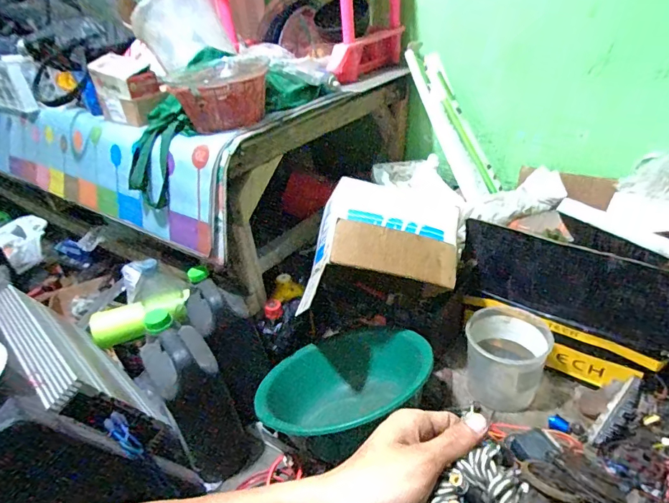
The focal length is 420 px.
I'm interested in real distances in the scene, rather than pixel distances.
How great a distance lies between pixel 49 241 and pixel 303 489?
5.400 feet

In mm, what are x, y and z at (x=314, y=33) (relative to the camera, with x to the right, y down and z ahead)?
(-51, -566, 1094)

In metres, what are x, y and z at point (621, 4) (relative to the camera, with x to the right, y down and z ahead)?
(0.620, -0.533, 0.910)

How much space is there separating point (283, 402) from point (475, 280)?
20.60 inches

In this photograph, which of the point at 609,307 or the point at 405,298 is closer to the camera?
the point at 609,307

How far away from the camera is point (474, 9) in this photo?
1.074 m

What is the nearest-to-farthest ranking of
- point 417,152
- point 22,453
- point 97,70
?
point 22,453 → point 97,70 → point 417,152

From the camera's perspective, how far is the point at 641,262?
794 mm

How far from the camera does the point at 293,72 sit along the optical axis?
0.923 m

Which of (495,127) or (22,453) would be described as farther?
(495,127)

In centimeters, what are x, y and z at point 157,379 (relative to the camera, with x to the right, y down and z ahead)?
(-32.0, 23.1, 76.2)

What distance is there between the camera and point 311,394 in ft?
3.135

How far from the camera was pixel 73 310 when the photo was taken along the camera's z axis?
52.59 inches

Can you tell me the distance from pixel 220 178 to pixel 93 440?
47.4 centimetres

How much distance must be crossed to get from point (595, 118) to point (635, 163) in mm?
144

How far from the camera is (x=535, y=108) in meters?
1.114

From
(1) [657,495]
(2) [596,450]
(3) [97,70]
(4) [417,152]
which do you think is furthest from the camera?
(4) [417,152]

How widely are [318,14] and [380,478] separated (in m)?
1.152

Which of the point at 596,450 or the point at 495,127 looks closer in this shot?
the point at 596,450

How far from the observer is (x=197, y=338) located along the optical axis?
0.804 m

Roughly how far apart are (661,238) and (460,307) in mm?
421

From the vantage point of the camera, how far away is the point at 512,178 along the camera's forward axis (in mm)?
1210

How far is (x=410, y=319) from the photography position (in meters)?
1.020
